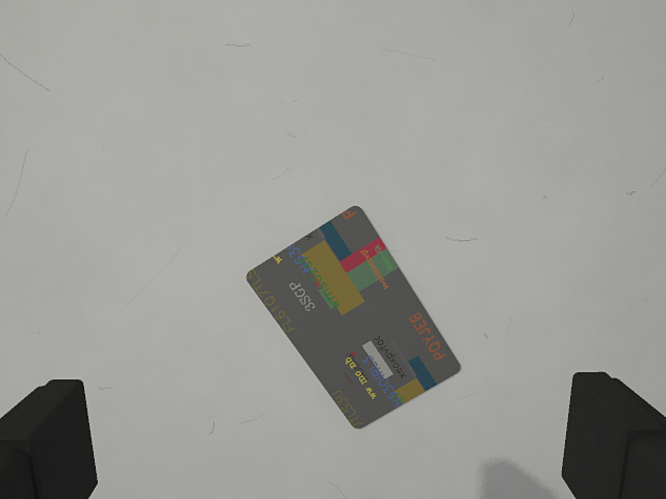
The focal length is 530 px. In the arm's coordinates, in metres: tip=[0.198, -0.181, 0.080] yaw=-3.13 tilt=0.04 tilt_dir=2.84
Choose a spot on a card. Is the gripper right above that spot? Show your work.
Card: pixel (354, 318)
Where the gripper would land: (318, 263)
Gap right in the image ≈ 0.015 m
Gap up in the image ≈ -0.024 m
Image right, in the arm's axes = (cos(yaw), sin(yaw)) = (cos(-3.13), sin(-3.13)) = (-1.000, -0.012)
Image up, in the arm's axes = (-sin(yaw), cos(yaw)) = (0.012, -1.000)
Move = gap right × image right + gap up × image up = 0.015 × (-1.000, -0.012) + (-0.024) × (0.012, -1.000) = (-0.015, 0.024) m
Goal = tip + move = (0.198, -0.181) + (-0.015, 0.024) = (0.183, -0.157) m
Distance to move = √((-0.015)² + 0.024²) = 0.028 m
Lined up (within 0.02 m)? 0.028 ≥ 0.02, so no
